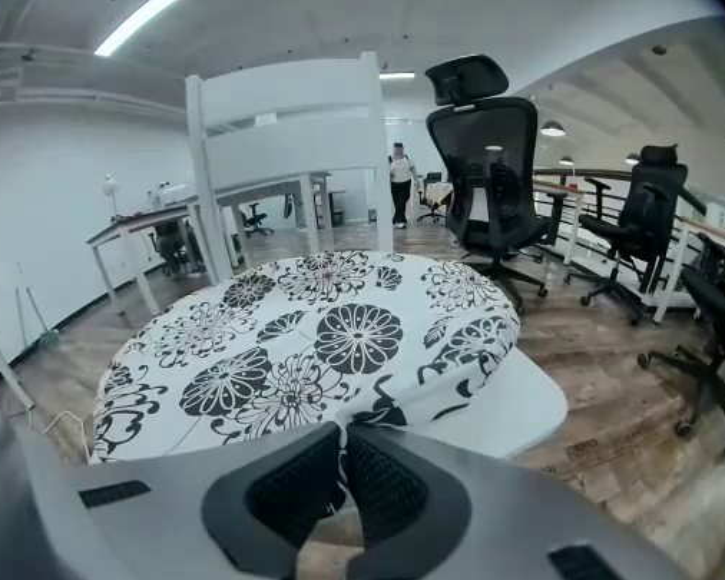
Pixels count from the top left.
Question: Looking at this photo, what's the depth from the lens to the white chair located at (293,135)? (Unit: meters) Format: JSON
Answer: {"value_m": 0.33}

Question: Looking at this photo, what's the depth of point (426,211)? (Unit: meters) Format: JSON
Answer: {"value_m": 4.73}

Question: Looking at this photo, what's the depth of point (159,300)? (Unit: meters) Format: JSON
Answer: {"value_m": 1.54}

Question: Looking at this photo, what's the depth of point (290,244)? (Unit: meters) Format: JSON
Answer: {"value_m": 3.08}

